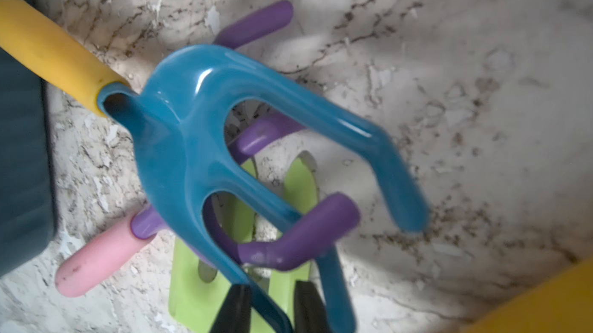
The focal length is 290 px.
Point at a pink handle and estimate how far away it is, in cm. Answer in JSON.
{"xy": [107, 252], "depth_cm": 15.7}
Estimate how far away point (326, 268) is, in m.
0.079
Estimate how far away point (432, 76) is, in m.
0.083
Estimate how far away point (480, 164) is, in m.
0.082
